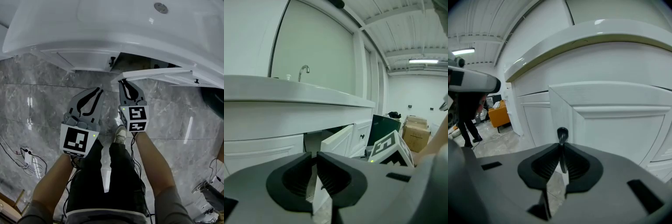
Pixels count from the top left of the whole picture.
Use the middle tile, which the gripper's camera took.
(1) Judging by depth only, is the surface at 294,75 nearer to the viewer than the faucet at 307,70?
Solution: no
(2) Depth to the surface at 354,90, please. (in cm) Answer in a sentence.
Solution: The estimated depth of the surface at 354,90 from the camera is 169.1 centimeters.
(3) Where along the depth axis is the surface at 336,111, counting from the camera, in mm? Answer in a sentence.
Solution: Relative to the camera, the surface at 336,111 sits at a depth of 322 millimeters.
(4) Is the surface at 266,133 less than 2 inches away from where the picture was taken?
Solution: no
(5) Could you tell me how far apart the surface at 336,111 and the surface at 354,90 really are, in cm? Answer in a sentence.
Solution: A string stretched from the surface at 336,111 to the surface at 354,90 would measure 149.9 centimeters.
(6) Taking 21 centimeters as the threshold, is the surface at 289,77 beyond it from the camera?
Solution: yes
